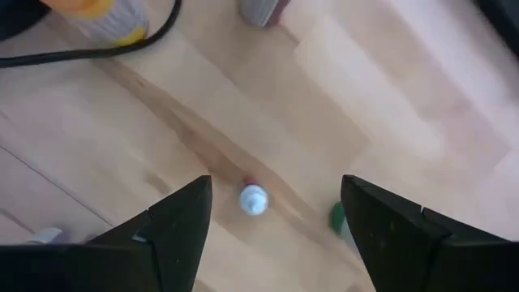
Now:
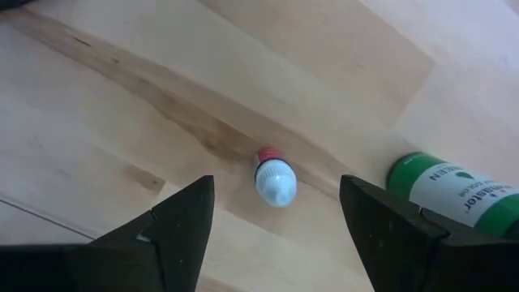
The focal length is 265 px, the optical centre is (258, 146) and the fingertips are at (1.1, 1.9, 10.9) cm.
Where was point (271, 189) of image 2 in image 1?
[250, 201]
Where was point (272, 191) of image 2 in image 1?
[251, 202]
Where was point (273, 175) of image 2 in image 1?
[253, 193]
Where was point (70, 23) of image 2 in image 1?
[138, 72]
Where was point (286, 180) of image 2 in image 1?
[261, 198]
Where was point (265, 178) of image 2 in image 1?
[248, 194]
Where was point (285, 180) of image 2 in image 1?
[261, 197]
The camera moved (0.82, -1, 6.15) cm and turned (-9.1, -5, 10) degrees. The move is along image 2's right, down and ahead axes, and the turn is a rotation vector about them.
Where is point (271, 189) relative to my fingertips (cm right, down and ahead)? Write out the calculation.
Same point in image 1: (250, 201)
Lens distortion: small
Corrected for the turn = (250, 201) rotated by (9.1, 5, -10) degrees = (279, 157)
Disparity in y = 157 - 189 = -32 px
Pixels from centre = 157 - 146 = 11 px
Depth = (focal length · move down - pixels from centre · move ahead) / disparity = (265 · (-1) - 11 · 6.15) / (-32) = (-265 - 67.65) / (-32) = -332.65 / (-32) = 10.4 cm
Right of the camera = (x - centre x) · depth / focal length = (271 - 258) · 10.4 / 265 = 0.5 cm
Down from the camera = (y - centre y) · depth / focal length = (189 - 146) · 10.4 / 265 = 1.7 cm
From the fingertips = (right, down, depth) - fingertips = (0.5, 1.7, 10.4) - (1.1, 1.9, 10.9) = (-0.6, -0.2, -0.5) cm
Would the fingertips close on that exact spot? yes
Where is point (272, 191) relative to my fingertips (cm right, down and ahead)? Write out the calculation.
Same point in image 1: (251, 202)
Lens distortion: small
Corrected for the turn = (251, 202) rotated by (9.1, 5, -10) degrees = (280, 158)
Disparity in y = 158 - 191 = -33 px
Pixels from centre = 158 - 146 = 12 px
Depth = (focal length · move down - pixels from centre · move ahead) / disparity = (265 · (-1) - 12 · 6.15) / (-33) = (-265 - 73.8) / (-33) = -338.8 / (-33) = 10.3 cm
Right of the camera = (x - centre x) · depth / focal length = (272 - 258) · 10.3 / 265 = 0.5 cm
Down from the camera = (y - centre y) · depth / focal length = (191 - 146) · 10.3 / 265 = 1.7 cm
From the fingertips = (right, down, depth) - fingertips = (0.5, 1.7, 10.3) - (1.1, 1.9, 10.9) = (-0.6, -0.2, -0.6) cm
Would the fingertips close on that exact spot? yes
